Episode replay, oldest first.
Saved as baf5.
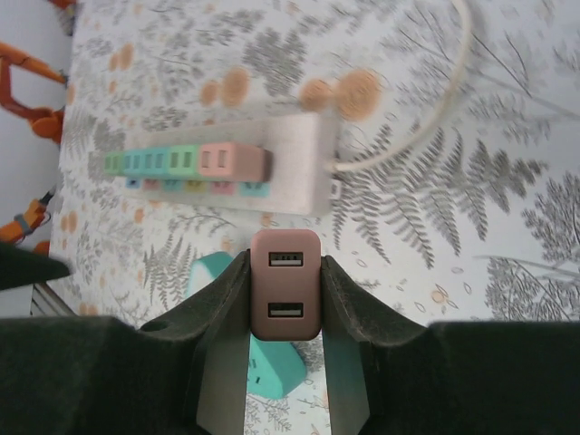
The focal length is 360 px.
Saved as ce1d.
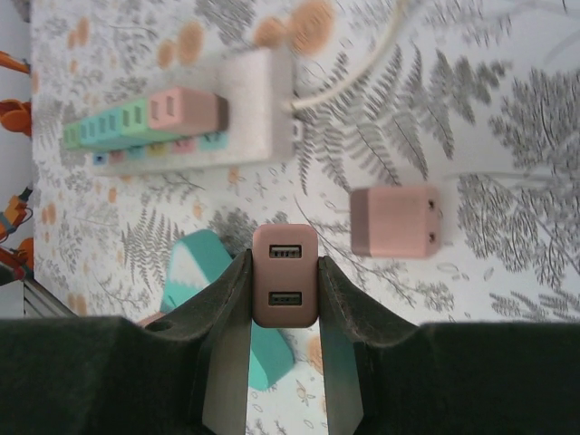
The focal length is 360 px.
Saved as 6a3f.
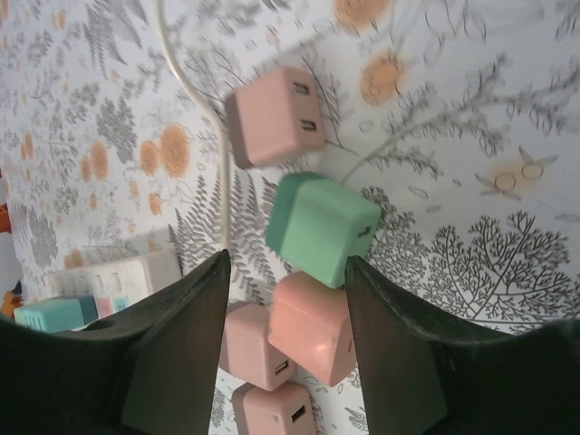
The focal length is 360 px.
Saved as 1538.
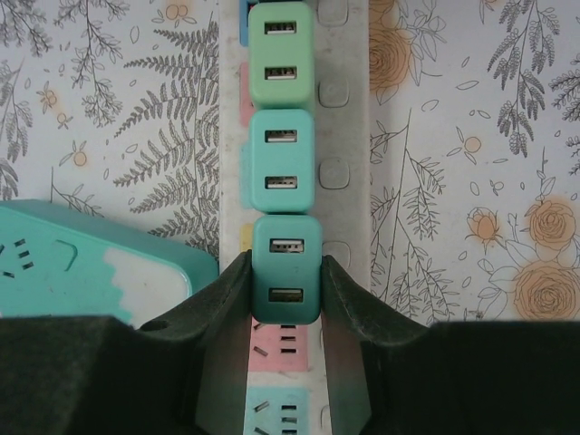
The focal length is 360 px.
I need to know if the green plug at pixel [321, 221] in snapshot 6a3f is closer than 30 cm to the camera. yes
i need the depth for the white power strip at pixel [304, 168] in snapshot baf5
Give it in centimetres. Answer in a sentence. The camera is 27 cm from the white power strip at pixel [304, 168] in snapshot baf5.
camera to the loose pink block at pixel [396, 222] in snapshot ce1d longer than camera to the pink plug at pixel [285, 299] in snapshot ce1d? yes
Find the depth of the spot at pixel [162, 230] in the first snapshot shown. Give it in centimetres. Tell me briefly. Maybe 44 cm.
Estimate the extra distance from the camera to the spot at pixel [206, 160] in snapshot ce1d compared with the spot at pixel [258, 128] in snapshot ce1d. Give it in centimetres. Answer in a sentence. It's 4 cm deeper.
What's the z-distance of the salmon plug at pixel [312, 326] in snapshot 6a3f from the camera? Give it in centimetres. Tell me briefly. Close to 17 cm.
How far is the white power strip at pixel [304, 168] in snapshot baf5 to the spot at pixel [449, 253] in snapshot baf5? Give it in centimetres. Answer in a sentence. It comes to 12 cm.
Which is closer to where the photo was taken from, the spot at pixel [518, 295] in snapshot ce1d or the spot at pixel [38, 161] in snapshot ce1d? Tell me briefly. Going with the spot at pixel [518, 295] in snapshot ce1d.
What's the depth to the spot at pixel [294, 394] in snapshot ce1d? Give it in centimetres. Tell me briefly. 28 cm or so.
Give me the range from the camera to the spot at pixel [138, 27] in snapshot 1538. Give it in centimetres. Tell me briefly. 22 cm, roughly.
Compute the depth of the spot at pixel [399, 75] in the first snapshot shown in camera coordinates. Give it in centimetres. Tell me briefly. 25 cm or so.
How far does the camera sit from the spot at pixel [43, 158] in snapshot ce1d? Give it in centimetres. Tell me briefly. Maybe 63 cm.
